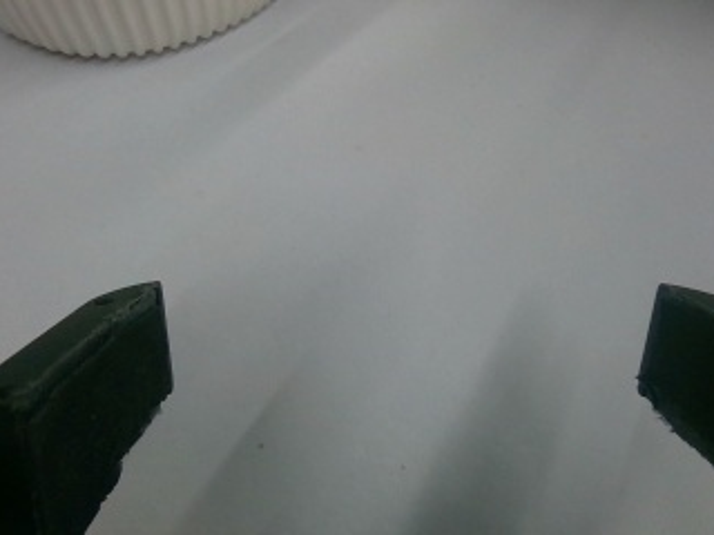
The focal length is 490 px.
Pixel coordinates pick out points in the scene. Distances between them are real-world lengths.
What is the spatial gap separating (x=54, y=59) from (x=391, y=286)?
0.574ft

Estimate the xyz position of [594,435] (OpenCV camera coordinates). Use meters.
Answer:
(0.063, 0.045, 0.127)

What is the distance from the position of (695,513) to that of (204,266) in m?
0.148

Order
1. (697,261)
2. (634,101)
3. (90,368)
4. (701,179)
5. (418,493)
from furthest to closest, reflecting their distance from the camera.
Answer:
(634,101), (701,179), (697,261), (418,493), (90,368)

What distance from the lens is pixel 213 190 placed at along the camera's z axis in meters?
0.168

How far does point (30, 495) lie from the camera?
0.178 ft

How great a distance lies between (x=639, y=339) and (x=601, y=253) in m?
0.032

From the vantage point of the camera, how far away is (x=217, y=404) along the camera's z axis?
127mm

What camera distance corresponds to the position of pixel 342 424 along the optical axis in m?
0.125

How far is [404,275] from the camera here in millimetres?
153

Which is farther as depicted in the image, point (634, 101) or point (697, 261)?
point (634, 101)

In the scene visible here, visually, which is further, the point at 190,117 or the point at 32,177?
the point at 190,117

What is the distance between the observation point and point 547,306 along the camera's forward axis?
14.9 centimetres

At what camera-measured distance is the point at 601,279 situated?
0.156 meters

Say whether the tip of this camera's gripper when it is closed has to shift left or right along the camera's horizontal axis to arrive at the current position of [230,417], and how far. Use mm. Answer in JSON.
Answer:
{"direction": "left", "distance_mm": 43}

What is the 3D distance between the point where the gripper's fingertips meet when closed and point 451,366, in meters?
0.035

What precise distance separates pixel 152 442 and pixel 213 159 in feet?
0.329

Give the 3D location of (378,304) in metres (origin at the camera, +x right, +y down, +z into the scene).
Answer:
(0.006, 0.011, 0.146)

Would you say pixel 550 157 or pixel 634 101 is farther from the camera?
pixel 634 101

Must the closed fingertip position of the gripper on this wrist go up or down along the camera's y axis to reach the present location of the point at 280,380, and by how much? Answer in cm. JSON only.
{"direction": "down", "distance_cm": 2.3}

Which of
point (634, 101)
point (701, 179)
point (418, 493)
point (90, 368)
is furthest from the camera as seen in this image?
point (634, 101)

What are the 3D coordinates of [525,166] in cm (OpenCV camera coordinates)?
(6.4, -3.9, 18.4)

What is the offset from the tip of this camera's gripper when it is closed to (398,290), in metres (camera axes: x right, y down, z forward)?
(0.002, 0.000, 0.036)

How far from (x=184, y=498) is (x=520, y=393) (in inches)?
3.55

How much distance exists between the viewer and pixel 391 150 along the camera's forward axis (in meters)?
0.185

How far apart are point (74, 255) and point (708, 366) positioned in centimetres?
16.2

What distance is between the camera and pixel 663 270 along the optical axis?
0.160 m
